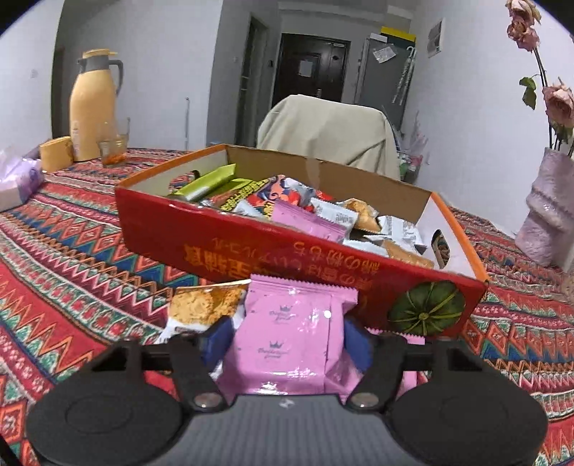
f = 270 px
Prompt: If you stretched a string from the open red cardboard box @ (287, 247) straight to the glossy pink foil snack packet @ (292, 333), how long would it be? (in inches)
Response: roughly 2.5in

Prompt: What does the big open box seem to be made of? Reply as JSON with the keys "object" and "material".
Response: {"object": "open box", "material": "cardboard"}

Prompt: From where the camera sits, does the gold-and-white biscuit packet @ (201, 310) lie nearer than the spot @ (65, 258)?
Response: yep

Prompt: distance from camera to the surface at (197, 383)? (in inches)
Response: roughly 2.4in

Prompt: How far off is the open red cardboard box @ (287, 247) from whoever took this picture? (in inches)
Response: roughly 6.9in

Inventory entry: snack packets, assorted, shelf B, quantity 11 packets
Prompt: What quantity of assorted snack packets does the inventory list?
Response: 11 packets

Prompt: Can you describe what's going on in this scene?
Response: A dark gripper is at a shiny pink packet in front of an open red box filled with assorted snack packets. The box sits on a table covered with a colourful patterned cloth. Behind it are a chair with a pale cloth over it, white walls, a dark door and a vase of flowers.

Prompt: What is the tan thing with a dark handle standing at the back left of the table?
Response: It looks like a tan jug or thermal flask with a dark handle.

